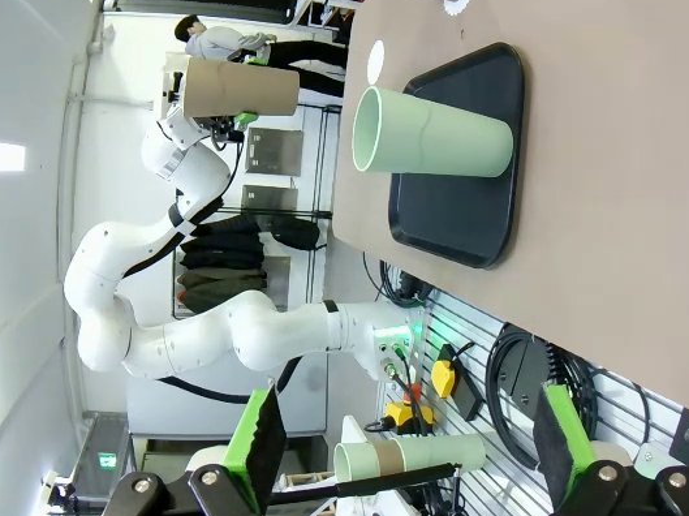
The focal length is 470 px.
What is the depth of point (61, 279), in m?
3.417
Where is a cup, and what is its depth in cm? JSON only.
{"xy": [404, 134], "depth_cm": 43.4}
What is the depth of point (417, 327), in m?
1.007
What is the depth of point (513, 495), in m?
0.692
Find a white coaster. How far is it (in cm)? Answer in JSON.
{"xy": [453, 8], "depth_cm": 61.6}
